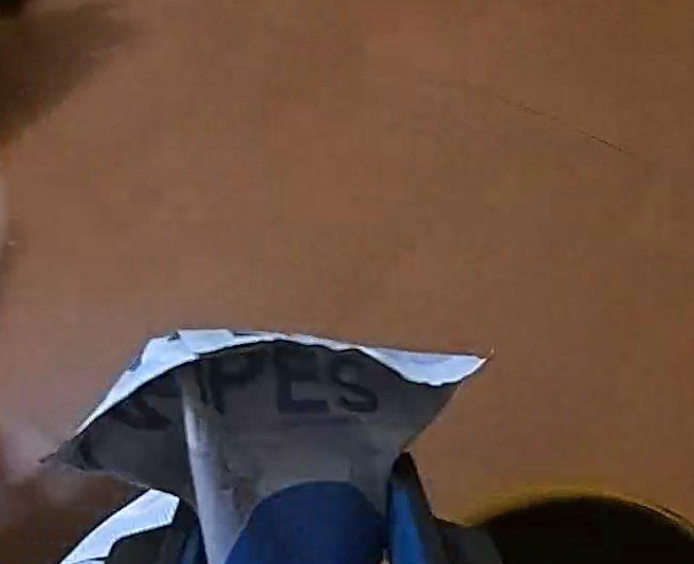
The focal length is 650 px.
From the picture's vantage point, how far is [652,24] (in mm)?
1084

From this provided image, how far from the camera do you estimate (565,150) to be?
2.942ft

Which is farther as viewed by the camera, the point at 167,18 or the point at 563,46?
the point at 167,18

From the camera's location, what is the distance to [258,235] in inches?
34.51

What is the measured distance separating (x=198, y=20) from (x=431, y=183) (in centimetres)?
75.7

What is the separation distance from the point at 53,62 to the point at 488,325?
1183 millimetres

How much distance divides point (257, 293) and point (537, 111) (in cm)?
51.7

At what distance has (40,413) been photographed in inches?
29.31

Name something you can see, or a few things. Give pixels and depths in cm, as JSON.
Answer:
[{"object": "wipes packet", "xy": [289, 476], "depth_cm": 9.8}]

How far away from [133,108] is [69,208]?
26.0 cm

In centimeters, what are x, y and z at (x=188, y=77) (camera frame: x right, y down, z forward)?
(-29.6, -39.3, 117.3)

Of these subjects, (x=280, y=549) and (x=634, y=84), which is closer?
(x=280, y=549)

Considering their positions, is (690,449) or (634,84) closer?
(690,449)

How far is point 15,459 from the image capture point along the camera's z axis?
2.318 ft

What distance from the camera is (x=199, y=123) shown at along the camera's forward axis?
1.068m

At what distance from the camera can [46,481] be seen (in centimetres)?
68.3

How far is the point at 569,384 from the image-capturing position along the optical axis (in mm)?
671

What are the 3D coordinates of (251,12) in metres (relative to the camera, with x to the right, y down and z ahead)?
(-0.198, -0.583, 1.305)
